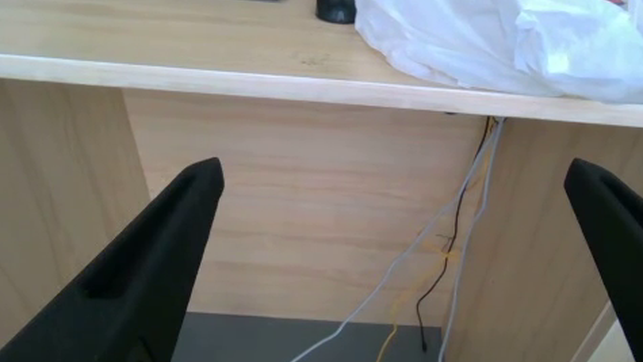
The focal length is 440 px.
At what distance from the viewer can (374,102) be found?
35.2cm

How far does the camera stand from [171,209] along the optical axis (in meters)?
0.110

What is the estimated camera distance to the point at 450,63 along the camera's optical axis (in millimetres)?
323

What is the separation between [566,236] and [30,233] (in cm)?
78.2

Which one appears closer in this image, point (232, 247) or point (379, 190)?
point (379, 190)

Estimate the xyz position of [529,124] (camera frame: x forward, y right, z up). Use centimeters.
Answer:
(68.5, 33.4, 9.1)

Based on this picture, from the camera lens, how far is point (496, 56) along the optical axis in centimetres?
29.1

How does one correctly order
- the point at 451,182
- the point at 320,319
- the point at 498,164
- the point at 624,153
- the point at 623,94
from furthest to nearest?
the point at 320,319
the point at 451,182
the point at 498,164
the point at 624,153
the point at 623,94

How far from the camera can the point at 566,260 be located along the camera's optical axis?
56.0 cm

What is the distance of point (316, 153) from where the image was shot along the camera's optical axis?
0.926 metres

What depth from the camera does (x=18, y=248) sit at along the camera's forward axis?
696mm

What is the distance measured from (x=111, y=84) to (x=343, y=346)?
958 millimetres

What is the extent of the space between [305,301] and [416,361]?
0.331 m

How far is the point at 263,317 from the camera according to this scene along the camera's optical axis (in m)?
1.224

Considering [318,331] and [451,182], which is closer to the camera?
[451,182]

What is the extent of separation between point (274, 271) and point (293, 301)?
0.394ft

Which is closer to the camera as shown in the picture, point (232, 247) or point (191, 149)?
point (191, 149)

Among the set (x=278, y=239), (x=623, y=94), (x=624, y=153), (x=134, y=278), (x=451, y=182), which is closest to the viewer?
(x=134, y=278)

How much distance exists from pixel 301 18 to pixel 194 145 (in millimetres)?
551

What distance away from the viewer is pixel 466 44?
30.5 cm

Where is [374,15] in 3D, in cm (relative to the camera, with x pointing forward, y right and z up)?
(37.8, 4.5, 14.1)

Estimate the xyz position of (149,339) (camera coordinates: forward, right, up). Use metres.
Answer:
(0.088, -0.033, -0.031)

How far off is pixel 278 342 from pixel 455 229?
555mm
